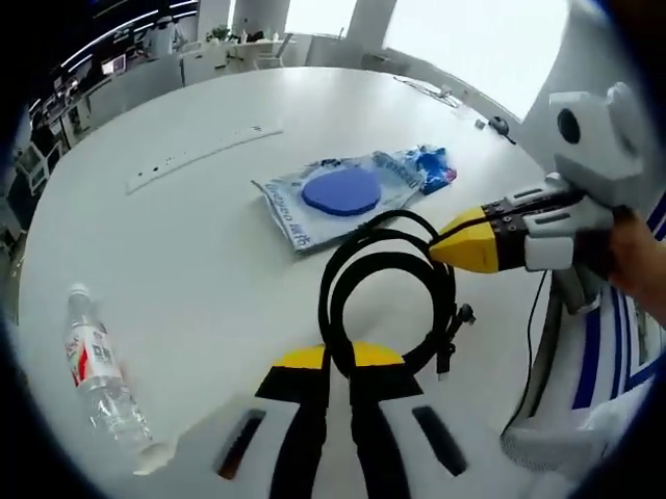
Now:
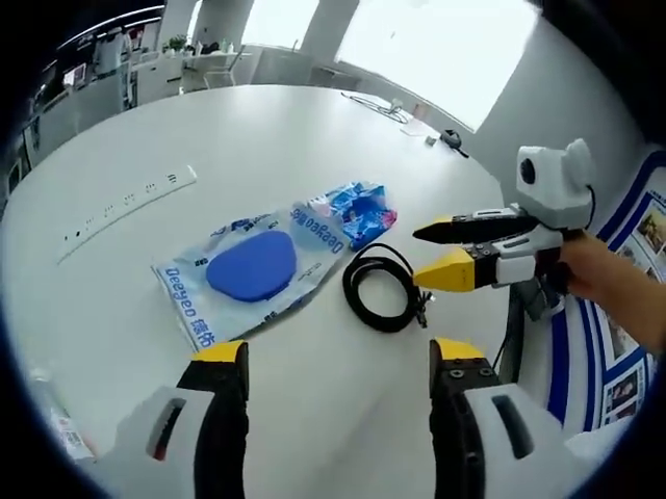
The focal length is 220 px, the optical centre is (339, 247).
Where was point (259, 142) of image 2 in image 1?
[332, 109]
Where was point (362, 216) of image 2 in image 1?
[428, 170]
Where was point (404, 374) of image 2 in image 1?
[469, 298]
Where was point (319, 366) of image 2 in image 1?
[400, 275]
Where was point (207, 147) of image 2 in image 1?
[284, 109]
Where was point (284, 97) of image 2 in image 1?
[347, 76]
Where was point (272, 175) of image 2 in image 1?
[348, 133]
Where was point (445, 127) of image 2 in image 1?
[493, 114]
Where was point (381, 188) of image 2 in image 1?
[442, 150]
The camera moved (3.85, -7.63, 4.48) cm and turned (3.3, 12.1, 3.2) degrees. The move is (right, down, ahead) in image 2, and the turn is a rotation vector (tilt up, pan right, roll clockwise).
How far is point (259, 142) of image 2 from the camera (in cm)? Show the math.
In image 1: (332, 109)
Lens distortion: too large to triangulate
Depth ≈ 40.8 cm
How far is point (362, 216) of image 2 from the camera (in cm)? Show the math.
In image 1: (428, 170)
Lens distortion: too large to triangulate
Depth ≈ 34.7 cm
